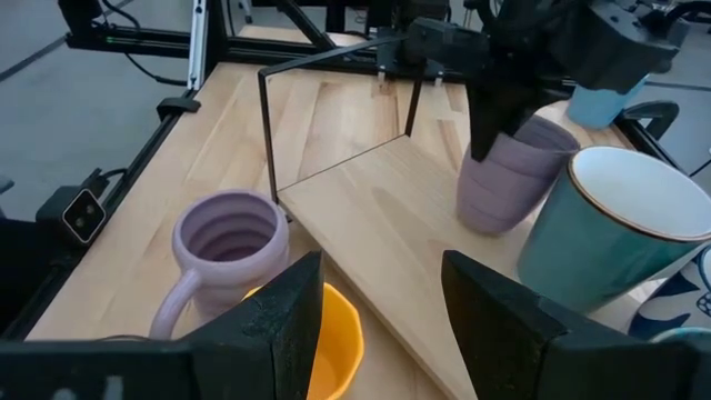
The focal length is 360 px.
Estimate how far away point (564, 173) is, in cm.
27.2
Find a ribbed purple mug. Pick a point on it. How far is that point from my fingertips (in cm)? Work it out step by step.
Where the fingertips would meet: pixel (388, 263), depth ≈ 10.9 cm
Ribbed purple mug: pixel (504, 183), depth ≈ 30.1 cm
Forward = object depth - fingertip depth = 30.1 - 10.9 = 19.2 cm
Right of the fingertips ≈ 11.6 cm
Down from the fingertips ≈ -3.4 cm
Total distance = √(forward² + right² + down²) = √(19.2² + 11.6² + (-3.4)²) = 22.7 cm
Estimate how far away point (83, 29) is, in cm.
66.9
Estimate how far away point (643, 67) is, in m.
0.21
